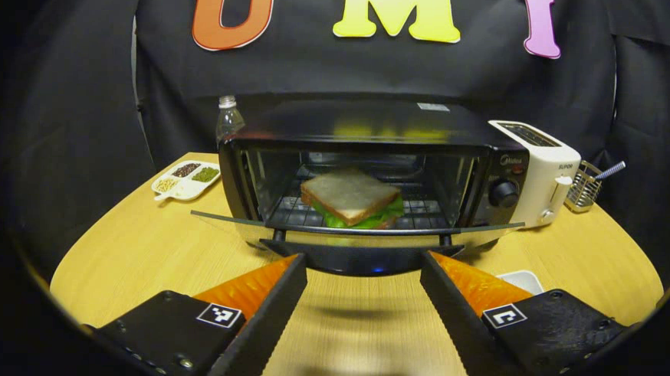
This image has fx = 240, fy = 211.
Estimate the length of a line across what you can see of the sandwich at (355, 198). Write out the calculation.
True size ~ 13.8 cm
Edge pixels: (301, 198), (401, 198)
Apparent size = 401 - 301 = 100 px
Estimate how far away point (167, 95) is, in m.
0.56
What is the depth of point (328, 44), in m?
0.56
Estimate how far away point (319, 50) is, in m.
0.56
